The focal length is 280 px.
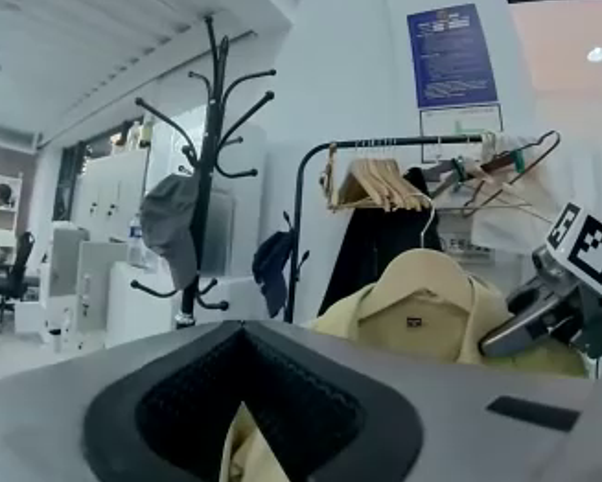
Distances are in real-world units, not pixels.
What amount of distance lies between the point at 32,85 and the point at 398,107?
3.809m

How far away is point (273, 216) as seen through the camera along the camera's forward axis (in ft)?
4.233

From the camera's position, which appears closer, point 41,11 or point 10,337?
point 41,11

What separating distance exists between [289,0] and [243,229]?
4.262ft

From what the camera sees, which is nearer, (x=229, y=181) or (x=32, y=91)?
(x=229, y=181)

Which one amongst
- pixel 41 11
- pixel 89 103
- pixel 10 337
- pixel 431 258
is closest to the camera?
pixel 431 258

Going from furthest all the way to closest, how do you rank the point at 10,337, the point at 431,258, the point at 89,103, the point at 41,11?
the point at 89,103
the point at 10,337
the point at 41,11
the point at 431,258

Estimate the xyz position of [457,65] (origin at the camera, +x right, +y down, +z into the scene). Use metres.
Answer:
(0.636, -0.633, 0.906)

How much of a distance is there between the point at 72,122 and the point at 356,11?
363.9cm

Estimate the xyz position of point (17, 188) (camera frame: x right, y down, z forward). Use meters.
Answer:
(-4.607, -0.667, 3.039)

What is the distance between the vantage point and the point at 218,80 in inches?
24.25

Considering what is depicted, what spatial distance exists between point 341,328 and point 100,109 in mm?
3300

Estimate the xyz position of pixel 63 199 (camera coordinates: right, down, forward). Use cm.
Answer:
(-351.6, -49.4, 316.9)

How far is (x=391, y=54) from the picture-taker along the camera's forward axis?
1.027m

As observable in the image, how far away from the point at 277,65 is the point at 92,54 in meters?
1.862

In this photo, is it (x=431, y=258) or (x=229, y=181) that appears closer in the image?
(x=431, y=258)

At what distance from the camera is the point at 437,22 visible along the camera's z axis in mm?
918

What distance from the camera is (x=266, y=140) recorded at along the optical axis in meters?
1.212

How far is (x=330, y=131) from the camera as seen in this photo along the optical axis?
1171 mm

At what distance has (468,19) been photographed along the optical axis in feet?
2.820

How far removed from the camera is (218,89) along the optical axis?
2.047ft

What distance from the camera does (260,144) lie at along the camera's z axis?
1.191m

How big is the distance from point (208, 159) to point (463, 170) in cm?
66.6
